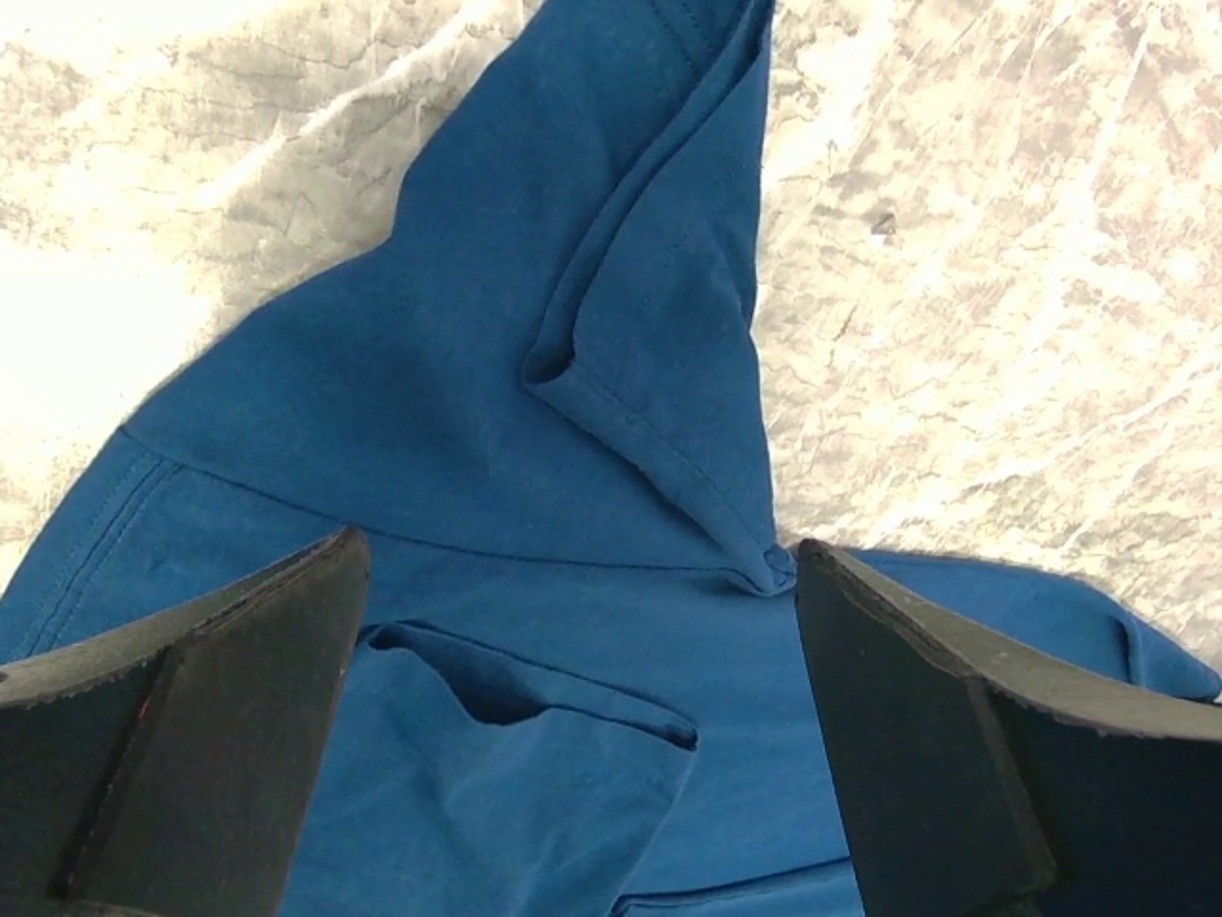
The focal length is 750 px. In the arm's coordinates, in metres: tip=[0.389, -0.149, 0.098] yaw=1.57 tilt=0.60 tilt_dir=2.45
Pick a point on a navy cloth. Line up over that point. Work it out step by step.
Navy cloth: pixel (516, 392)
Going straight down, the gripper lands at: (485, 423)
Error right in the image: about 0.009 m
Error up in the image: about 0.009 m
Image right, in the arm's axes = (cos(yaw), sin(yaw)) = (cos(1.57), sin(1.57)) = (0.001, 1.000)
Image up, in the arm's axes = (-sin(yaw), cos(yaw)) = (-1.000, 0.001)
Move = error right * image right + error up * image up = 0.009 * (0.001, 1.000) + 0.009 * (-1.000, 0.001) = (-0.009, 0.009) m
Goal = tip + move = (0.389, -0.149) + (-0.009, 0.009) = (0.380, -0.140) m
Distance to move = sqrt((-0.009)^2 + 0.009^2) = 0.013 m
Lined up already (within 0.02 m)? 0.013 < 0.02, so yes
